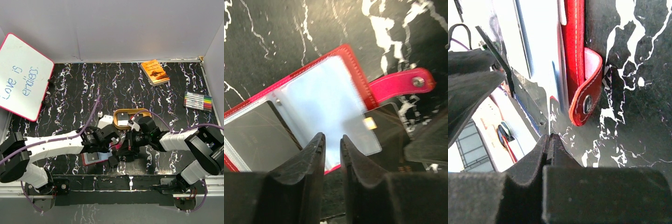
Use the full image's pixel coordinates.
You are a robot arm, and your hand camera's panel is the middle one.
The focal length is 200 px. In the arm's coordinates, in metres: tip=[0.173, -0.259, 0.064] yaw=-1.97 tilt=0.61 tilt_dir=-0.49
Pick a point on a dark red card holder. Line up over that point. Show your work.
Dark red card holder: at (355, 70)
Where the gripper would land: (329, 120)
Error right in the picture: about 0.024 m
Error up in the picture: about 0.046 m
Picture right, in the arm's axes = (cos(yaw), sin(yaw)) = (cos(-1.97), sin(-1.97)) = (-0.389, -0.921)
Picture up, in the arm's axes = (-sin(yaw), cos(yaw)) = (0.921, -0.389)
Move = error right * picture right + error up * picture up = 0.024 * (-0.389, -0.921) + 0.046 * (0.921, -0.389) = (0.033, -0.040) m
Goal = tip + move = (0.173, -0.259) + (0.033, -0.040) = (0.206, -0.299) m
Distance to move = sqrt(0.033^2 + (-0.040)^2) = 0.052 m
Lined up to begin with (within 0.02 m)? 0.052 >= 0.02, so no
